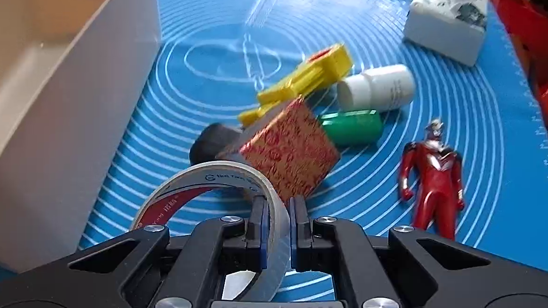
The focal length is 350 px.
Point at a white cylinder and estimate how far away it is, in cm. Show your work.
Location: (381, 89)
Edge pixels: (372, 69), (380, 111)
Span in pixels = √((380 - 372)² + (111 - 69)²) = 43 px
Real span ≈ 3.6 cm
Distance from the camera = focal length × real span / span in pixels = 350 × 3.6 / 43 = 29.3 cm
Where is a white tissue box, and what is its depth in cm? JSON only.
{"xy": [442, 23], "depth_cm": 34.1}
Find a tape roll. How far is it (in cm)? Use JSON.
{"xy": [214, 174], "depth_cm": 15.1}
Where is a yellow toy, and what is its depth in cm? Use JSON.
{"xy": [327, 66], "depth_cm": 28.8}
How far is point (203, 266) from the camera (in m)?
0.073
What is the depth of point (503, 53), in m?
0.385
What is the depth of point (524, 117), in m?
0.311
